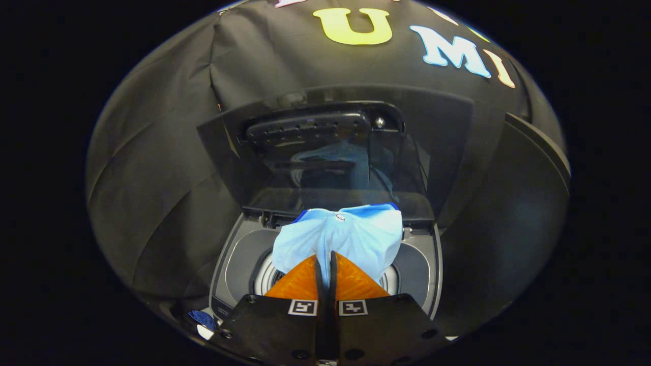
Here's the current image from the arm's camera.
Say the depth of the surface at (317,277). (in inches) About 3.8 in from the camera.
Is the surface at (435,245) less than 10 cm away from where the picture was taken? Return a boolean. false
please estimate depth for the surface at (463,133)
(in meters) Looks like 0.131 m.
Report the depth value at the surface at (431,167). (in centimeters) Maybe 18.0 cm.
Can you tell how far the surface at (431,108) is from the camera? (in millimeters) That's 122 mm.
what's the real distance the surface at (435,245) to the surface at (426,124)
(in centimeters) Roughly 19.5 cm in a straight line.
